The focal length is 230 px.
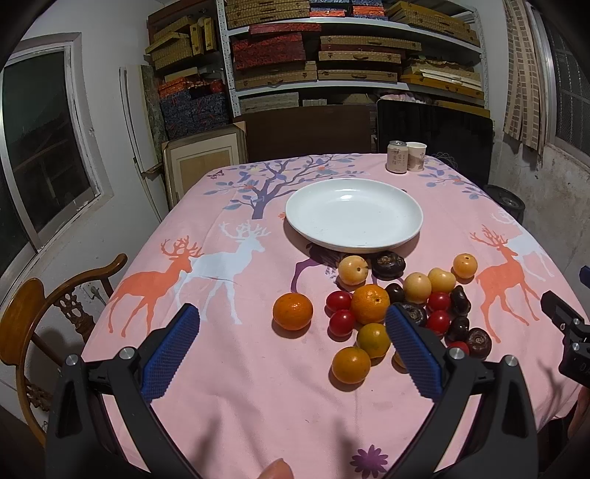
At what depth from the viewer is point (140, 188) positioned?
128.9 cm

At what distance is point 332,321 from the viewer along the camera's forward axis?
237 mm

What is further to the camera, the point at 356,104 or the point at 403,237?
the point at 356,104

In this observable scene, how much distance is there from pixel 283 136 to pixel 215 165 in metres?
0.50

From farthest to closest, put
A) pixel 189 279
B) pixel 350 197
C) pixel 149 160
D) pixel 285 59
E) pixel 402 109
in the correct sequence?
1. pixel 149 160
2. pixel 402 109
3. pixel 285 59
4. pixel 350 197
5. pixel 189 279

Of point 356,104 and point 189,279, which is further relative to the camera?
point 356,104

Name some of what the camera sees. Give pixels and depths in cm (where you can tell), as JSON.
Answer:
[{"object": "wooden chair", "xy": [41, 313]}, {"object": "white plate", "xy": [354, 217], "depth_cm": 42.1}, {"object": "drink can", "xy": [397, 157], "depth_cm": 57.6}, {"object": "paper cup", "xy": [416, 157], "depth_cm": 57.9}]

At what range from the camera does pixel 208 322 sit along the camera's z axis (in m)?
0.27

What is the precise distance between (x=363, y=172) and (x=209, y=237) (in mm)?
458

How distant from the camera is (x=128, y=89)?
3.094ft

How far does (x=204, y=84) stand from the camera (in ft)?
4.59

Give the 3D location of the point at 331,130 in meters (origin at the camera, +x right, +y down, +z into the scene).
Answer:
(0.261, -0.733, 1.338)

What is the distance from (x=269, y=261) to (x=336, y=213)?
0.17 metres

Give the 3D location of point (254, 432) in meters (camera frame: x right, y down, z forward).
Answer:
(-0.035, 0.177, 0.155)

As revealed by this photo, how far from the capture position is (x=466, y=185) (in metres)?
0.50

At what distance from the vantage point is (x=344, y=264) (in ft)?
0.96

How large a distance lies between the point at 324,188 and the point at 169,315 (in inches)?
15.83

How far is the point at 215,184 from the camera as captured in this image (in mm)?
657
